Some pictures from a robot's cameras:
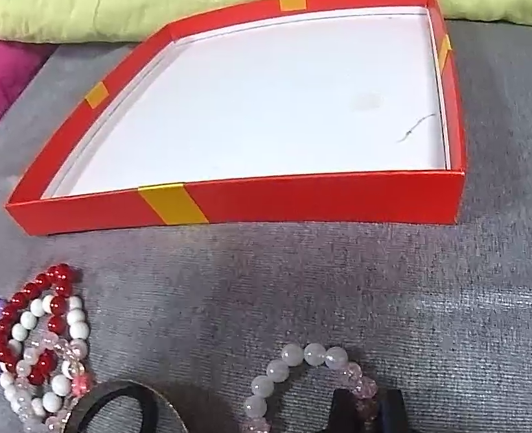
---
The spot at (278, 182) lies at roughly 158 millimeters from the camera.
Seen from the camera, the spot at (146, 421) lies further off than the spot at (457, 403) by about 26 millimeters.
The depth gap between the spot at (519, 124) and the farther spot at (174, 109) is 87 millimeters.
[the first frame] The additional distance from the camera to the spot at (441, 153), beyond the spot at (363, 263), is 30 millimeters.
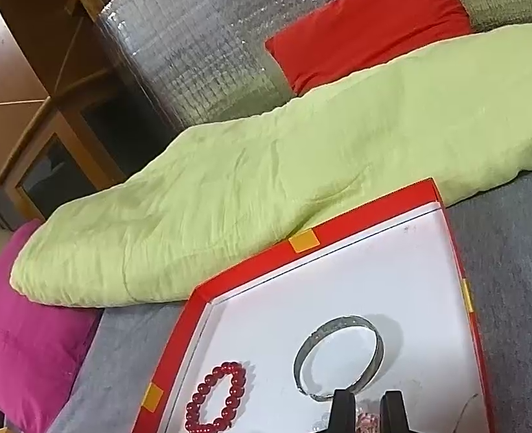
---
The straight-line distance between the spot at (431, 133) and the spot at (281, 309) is 200 millimeters.
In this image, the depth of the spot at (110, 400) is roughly 407 millimeters.
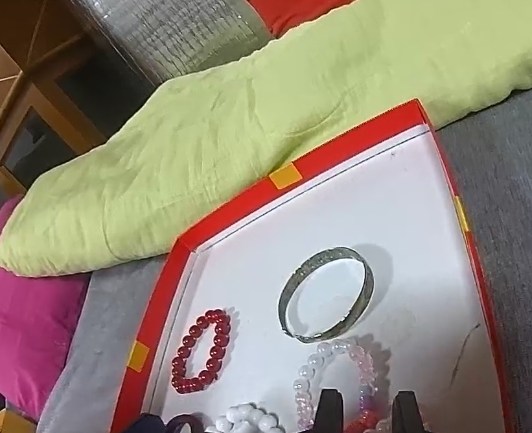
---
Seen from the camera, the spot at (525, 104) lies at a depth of 243 millimeters.
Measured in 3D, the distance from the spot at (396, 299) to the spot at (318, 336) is 47 millimeters.
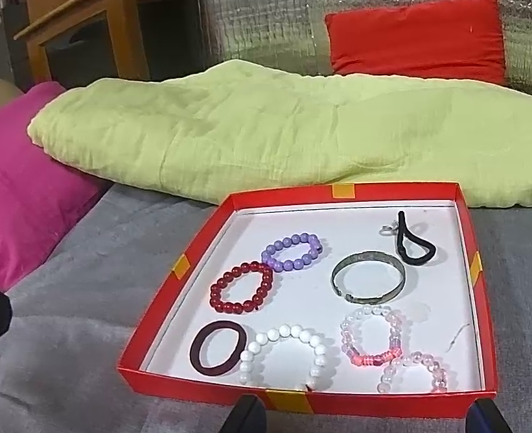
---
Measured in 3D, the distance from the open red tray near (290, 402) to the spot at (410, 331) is 104 millimeters.
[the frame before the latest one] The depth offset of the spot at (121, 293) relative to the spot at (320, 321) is 278 millimeters.
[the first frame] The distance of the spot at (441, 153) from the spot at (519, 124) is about 61 millimeters.
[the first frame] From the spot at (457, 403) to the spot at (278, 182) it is 104 millimeters.
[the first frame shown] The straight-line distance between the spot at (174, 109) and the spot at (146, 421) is 212 millimeters.
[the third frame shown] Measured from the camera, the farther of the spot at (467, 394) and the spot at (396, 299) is the spot at (396, 299).
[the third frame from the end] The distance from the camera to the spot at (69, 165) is 982 millimeters.
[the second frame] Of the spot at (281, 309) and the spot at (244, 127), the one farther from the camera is the spot at (244, 127).
